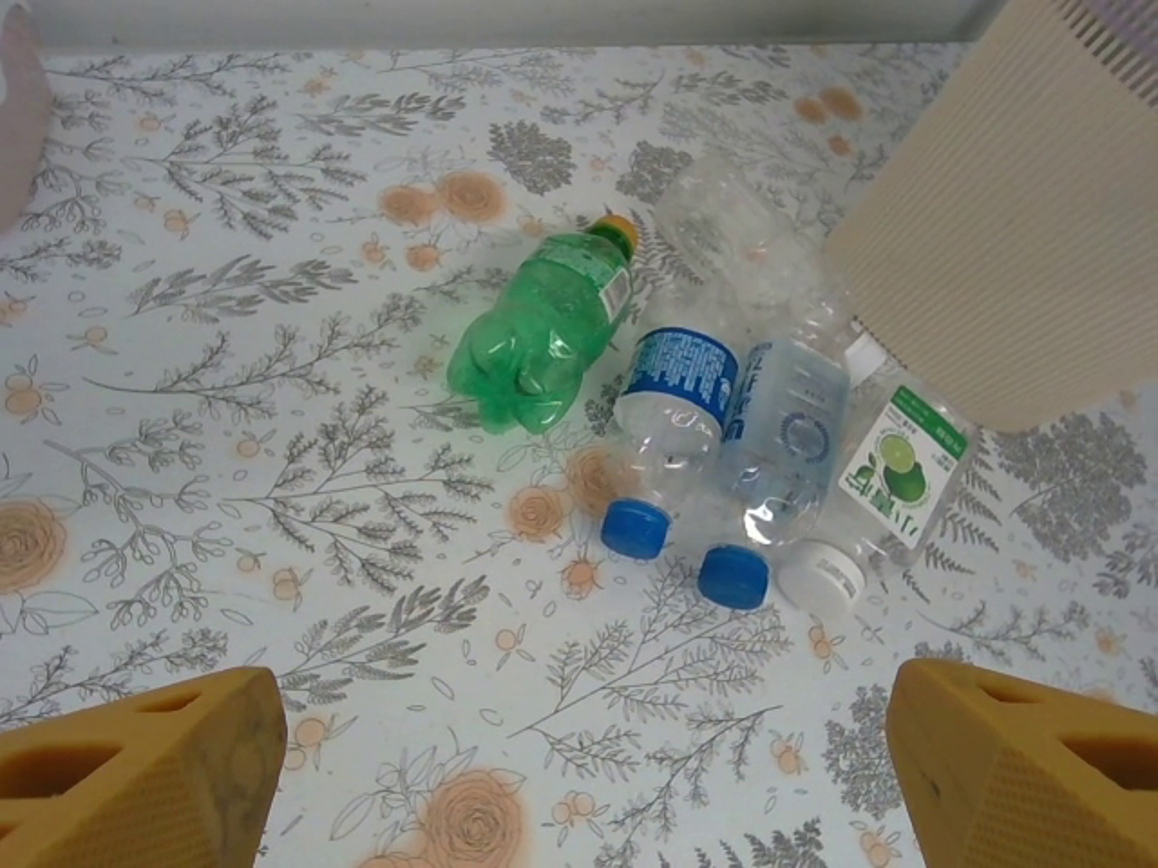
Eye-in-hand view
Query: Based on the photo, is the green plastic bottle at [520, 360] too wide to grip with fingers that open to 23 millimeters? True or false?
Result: true
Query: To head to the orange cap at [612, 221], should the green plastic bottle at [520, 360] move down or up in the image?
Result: up
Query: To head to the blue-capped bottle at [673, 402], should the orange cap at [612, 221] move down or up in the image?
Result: down
